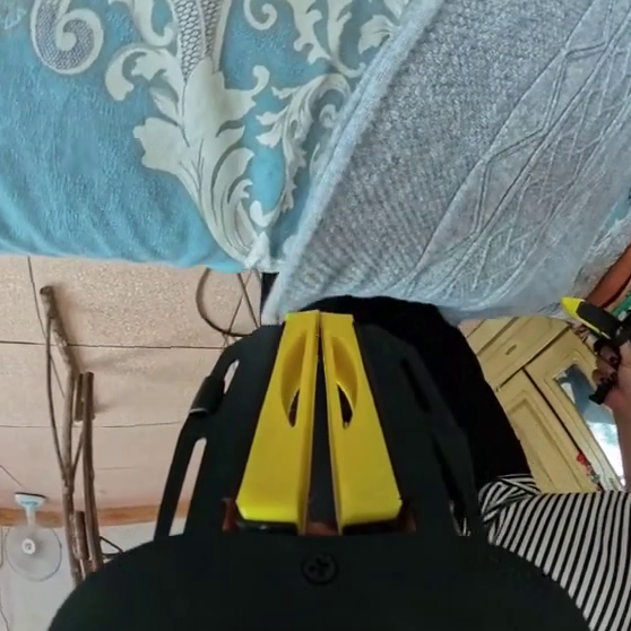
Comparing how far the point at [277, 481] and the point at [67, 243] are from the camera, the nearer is the point at [277, 481].
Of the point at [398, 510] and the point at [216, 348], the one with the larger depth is the point at [216, 348].
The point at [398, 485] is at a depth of 6.5cm.
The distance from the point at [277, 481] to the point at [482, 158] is 21.3cm.
